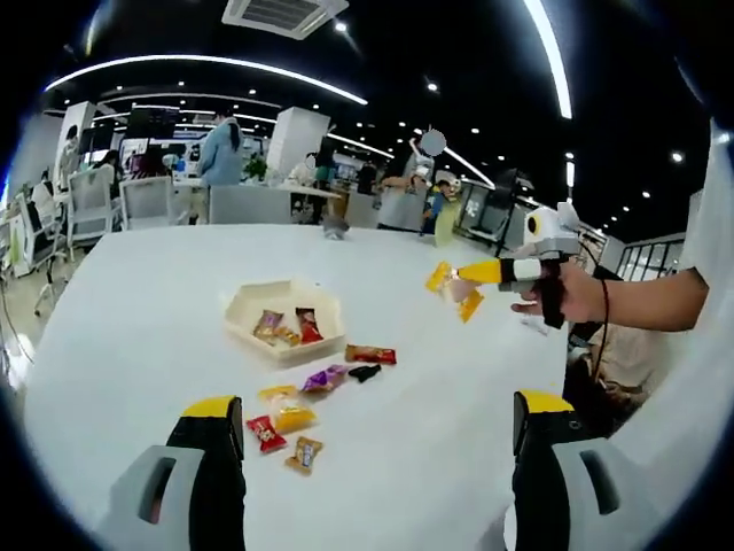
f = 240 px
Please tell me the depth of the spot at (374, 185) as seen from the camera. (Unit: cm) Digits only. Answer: 528.1
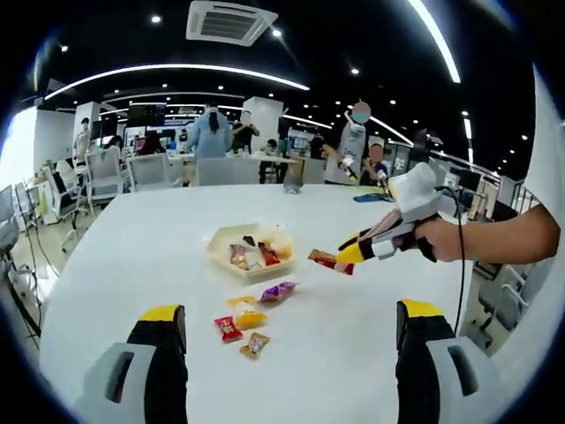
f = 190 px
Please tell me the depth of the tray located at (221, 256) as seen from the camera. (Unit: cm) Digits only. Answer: 40.0
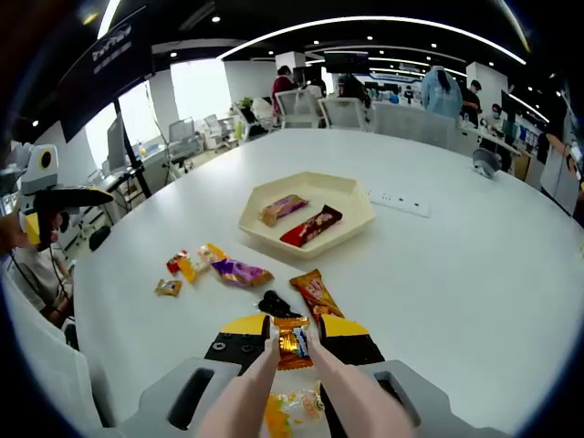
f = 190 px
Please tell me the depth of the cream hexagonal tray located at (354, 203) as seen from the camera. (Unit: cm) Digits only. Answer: 31.7
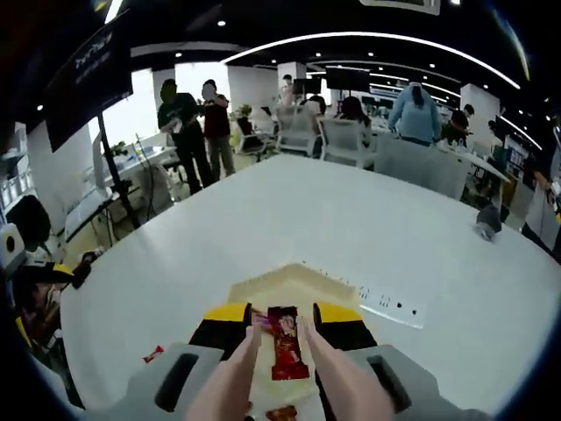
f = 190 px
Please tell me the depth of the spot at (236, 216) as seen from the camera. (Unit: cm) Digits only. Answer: 58.7
